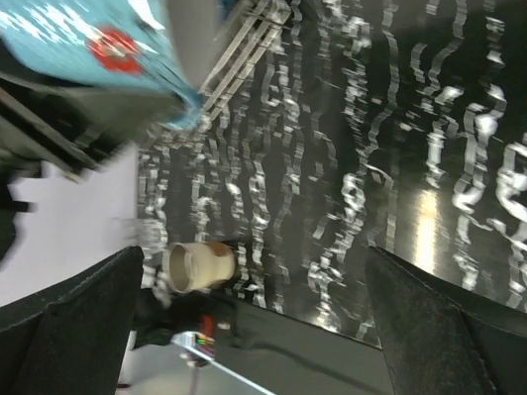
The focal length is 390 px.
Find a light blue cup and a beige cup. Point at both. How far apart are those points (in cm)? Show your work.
Light blue cup: pixel (108, 26), depth ≈ 18.0 cm
Beige cup: pixel (194, 266), depth ≈ 57.6 cm
Difference in the image plane ≈ 17.5 cm
Depth difference = 57.6 - 18.0 = 39.6 cm
Straight-line distance = √(difference in the image plane² + depth difference²) = √(17.5² + 39.6²) = 43.3 cm
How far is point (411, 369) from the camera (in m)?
0.107
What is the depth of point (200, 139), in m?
0.688
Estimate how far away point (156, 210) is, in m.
0.794
